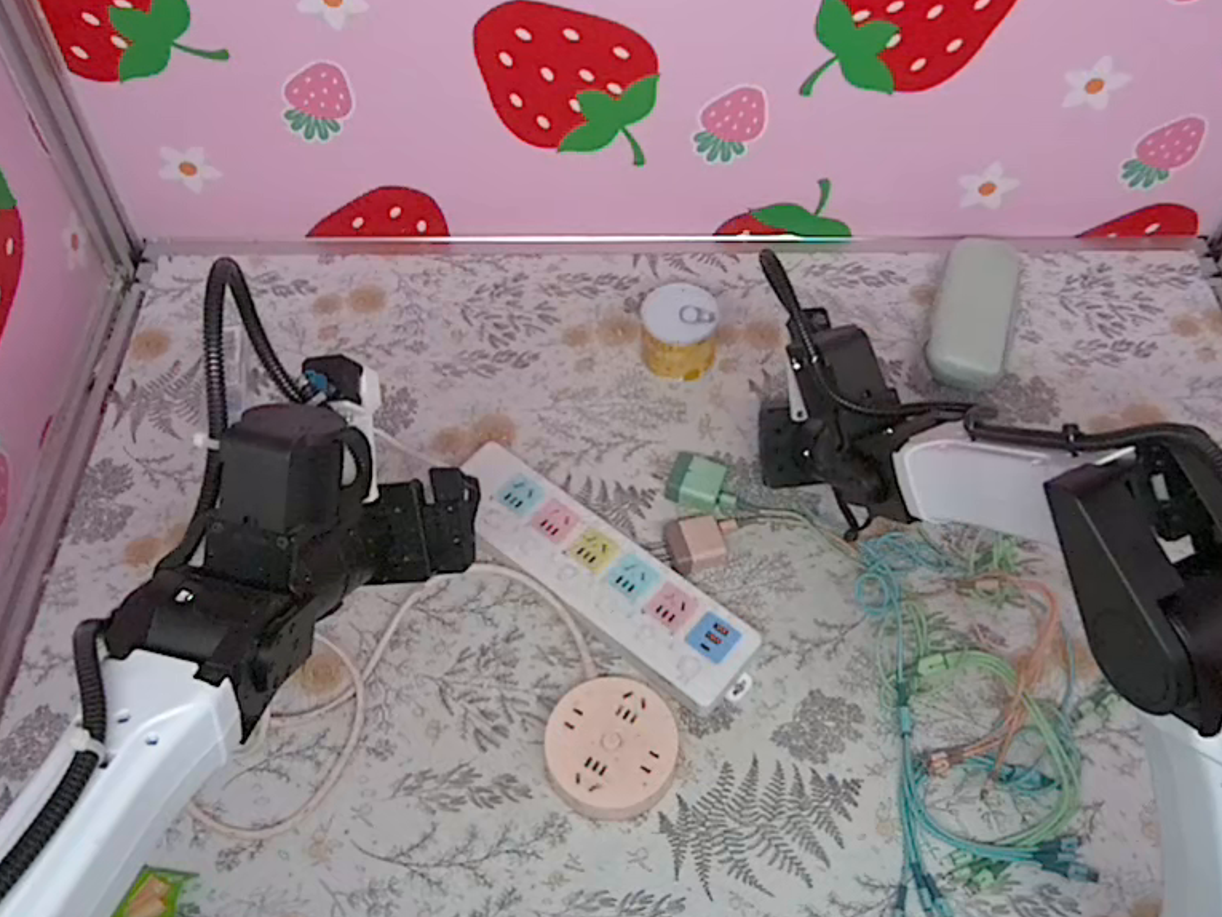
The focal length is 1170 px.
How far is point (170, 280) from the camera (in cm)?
121.5
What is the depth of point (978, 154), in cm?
119.4
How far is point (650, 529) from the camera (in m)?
1.025
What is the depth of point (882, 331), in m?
1.174
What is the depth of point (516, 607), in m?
0.979
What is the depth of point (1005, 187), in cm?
122.8
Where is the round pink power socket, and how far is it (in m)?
(612, 746), 0.873 m
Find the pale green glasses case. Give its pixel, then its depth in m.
(975, 299), 1.162 m
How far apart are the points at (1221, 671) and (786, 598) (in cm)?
44.0
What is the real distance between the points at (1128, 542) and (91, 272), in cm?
106.6
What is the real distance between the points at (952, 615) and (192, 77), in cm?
85.3
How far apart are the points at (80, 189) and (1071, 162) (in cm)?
101.2
